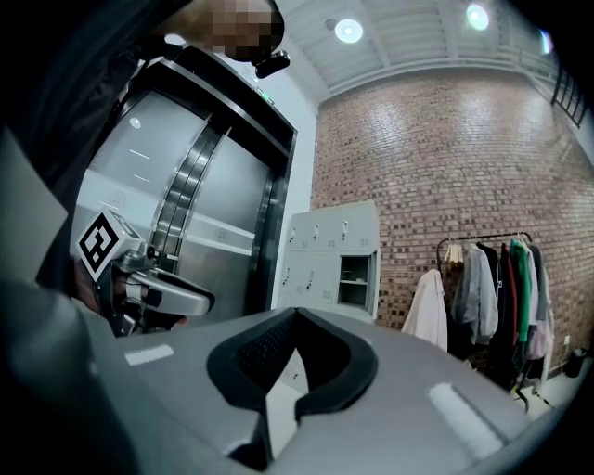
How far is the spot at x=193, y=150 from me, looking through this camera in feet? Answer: Its depth is about 3 feet.
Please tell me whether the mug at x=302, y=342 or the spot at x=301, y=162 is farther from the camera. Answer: No mug in view, so I can't say.
